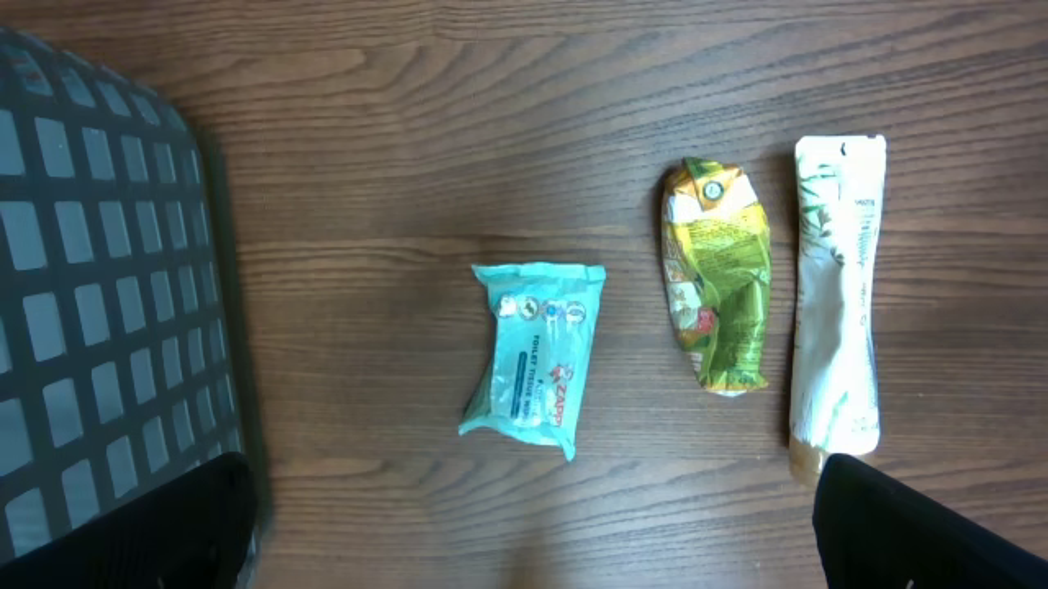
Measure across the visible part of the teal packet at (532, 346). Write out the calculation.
Actual size ≈ 12.5 cm
Edge pixels: (524, 441), (540, 264)
Apparent size = √((540 − 524)² + (441 − 264)²) = 178 px
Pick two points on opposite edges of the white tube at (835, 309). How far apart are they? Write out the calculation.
Actual size ≈ 4.5 cm
Edge pixels: (796, 308), (869, 310)
Apparent size = √((869 − 796)² + (310 − 308)²) = 73 px
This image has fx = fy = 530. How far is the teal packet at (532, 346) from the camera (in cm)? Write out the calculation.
Distance = focal length × actual size ÷ apparent size = 530 × 12.5 ÷ 178 = 37.2 cm
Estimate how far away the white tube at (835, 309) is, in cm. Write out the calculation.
Distance = focal length × actual size ÷ apparent size = 530 × 4.5 ÷ 73 = 32.7 cm
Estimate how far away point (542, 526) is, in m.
0.39
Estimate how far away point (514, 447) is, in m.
0.38
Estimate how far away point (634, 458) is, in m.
0.38
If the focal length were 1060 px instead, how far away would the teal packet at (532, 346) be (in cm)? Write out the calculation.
Distance = focal length × actual size ÷ apparent size = 1060 × 12.5 ÷ 178 = 74.4 cm
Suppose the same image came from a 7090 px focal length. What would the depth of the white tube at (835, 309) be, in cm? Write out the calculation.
Distance = focal length × actual size ÷ apparent size = 7090 × 4.5 ÷ 73 = 437.1 cm
